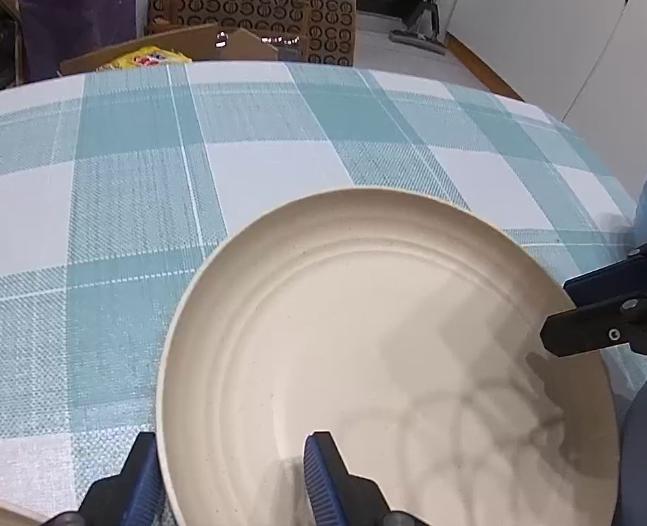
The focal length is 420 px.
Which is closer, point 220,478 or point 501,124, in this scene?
point 220,478

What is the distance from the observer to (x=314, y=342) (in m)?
0.158

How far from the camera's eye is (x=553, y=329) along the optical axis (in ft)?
0.560

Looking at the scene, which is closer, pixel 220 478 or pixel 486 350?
pixel 220 478

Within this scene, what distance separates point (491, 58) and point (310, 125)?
1.677 meters

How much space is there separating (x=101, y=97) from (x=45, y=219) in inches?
4.57

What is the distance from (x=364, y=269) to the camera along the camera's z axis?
0.183 metres

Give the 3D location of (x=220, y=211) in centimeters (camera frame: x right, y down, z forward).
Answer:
(-4.8, -2.5, 19.7)

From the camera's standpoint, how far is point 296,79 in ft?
0.978

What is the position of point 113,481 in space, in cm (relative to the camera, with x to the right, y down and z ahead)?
(-4.7, 5.0, 7.9)

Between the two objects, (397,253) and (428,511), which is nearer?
(428,511)

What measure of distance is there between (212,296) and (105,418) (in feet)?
0.192

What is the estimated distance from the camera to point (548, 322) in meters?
0.173

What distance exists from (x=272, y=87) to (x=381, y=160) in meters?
0.097

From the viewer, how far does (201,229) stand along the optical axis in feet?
0.616

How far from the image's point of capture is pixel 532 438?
0.531 feet

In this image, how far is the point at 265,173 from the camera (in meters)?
0.222

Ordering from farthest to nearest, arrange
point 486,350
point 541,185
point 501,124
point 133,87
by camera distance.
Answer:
point 501,124 → point 541,185 → point 133,87 → point 486,350

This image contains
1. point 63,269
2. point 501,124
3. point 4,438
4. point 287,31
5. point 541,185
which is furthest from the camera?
point 287,31

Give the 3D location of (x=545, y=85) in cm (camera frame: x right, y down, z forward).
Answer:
(85.1, -68.0, 132.0)

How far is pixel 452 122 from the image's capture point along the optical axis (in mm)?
319

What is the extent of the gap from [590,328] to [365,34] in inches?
70.63

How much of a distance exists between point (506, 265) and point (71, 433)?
204 mm
